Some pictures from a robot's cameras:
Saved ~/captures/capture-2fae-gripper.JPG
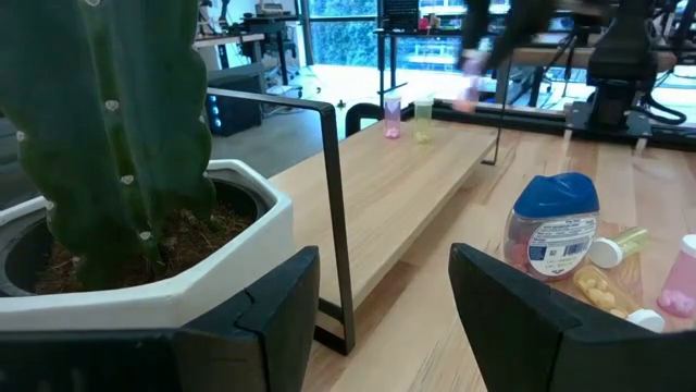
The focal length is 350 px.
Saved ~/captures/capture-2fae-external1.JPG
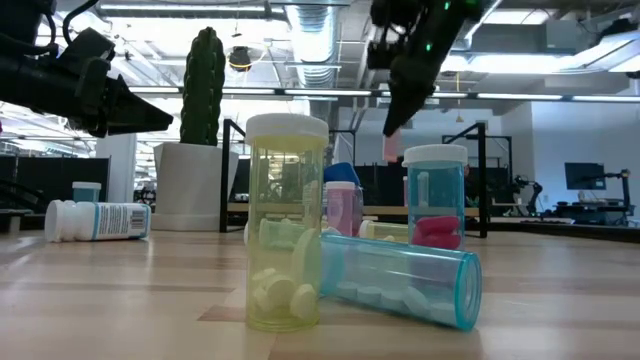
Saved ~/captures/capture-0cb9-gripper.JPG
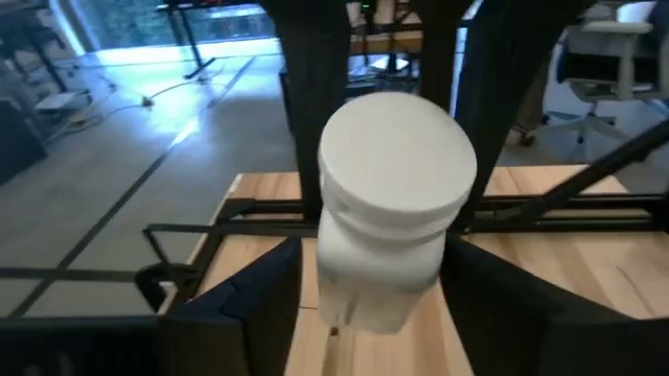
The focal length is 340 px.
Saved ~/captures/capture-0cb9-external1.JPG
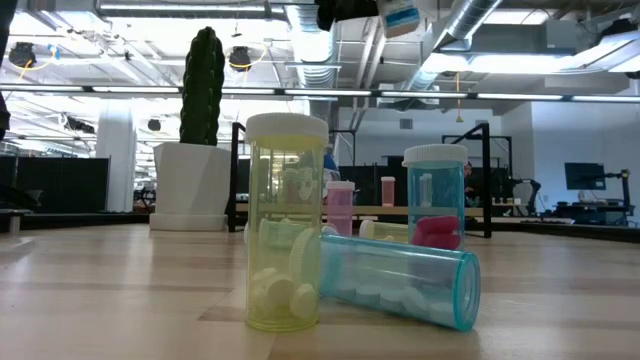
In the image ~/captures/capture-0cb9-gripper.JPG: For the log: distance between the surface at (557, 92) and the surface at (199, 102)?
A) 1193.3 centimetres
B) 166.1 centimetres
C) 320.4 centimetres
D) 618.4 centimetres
C) 320.4 centimetres
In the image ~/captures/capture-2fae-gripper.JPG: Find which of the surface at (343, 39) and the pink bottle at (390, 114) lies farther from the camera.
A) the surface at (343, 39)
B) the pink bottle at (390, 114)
A) the surface at (343, 39)
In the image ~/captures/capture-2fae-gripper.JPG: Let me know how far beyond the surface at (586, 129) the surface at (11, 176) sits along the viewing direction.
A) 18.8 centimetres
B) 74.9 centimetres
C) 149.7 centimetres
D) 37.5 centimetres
C) 149.7 centimetres
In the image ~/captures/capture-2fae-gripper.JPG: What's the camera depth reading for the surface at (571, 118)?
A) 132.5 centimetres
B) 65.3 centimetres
B) 65.3 centimetres
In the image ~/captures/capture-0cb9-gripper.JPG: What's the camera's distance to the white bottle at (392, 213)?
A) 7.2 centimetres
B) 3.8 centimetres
A) 7.2 centimetres
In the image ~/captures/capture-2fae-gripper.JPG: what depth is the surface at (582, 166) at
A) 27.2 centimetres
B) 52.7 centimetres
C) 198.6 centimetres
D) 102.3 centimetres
B) 52.7 centimetres
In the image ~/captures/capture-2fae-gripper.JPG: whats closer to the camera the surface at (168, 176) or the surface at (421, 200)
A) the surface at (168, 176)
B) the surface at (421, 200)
A) the surface at (168, 176)
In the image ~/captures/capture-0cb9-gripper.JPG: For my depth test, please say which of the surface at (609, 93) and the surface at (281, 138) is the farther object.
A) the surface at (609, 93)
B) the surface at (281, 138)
B) the surface at (281, 138)
